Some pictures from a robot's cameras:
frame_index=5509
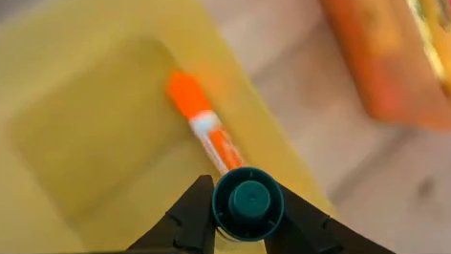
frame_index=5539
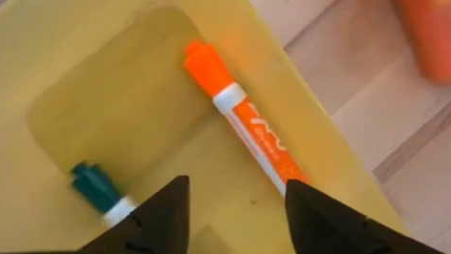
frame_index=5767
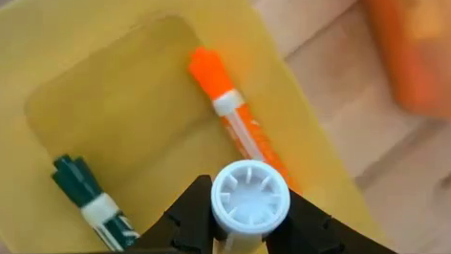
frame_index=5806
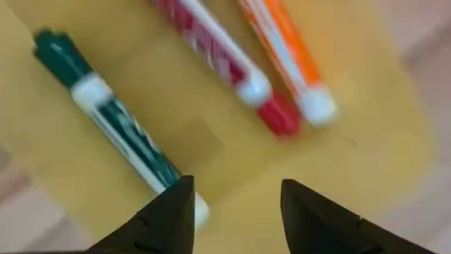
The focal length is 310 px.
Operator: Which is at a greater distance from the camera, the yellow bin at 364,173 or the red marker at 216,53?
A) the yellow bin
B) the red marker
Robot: A)
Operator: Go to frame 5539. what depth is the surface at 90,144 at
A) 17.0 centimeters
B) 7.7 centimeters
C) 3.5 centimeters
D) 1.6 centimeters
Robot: A)
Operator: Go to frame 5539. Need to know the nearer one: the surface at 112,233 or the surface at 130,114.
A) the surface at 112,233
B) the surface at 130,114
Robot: A)
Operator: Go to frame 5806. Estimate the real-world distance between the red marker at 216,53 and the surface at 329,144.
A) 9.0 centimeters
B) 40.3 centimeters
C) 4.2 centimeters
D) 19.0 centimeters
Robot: A)
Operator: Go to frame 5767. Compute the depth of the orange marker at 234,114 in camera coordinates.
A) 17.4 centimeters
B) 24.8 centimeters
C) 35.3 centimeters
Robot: A)
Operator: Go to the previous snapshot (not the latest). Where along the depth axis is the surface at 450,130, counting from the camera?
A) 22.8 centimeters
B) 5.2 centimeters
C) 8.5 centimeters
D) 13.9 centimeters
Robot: A)
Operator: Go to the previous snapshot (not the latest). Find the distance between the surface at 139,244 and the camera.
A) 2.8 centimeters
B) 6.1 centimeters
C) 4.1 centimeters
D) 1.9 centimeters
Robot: B)
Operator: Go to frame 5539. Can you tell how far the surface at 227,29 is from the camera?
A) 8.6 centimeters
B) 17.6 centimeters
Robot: B)
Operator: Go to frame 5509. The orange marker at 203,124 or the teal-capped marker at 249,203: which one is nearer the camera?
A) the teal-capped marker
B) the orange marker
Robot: A)
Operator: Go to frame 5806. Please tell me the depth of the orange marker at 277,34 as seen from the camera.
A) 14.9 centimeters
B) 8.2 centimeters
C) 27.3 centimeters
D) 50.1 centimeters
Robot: A)
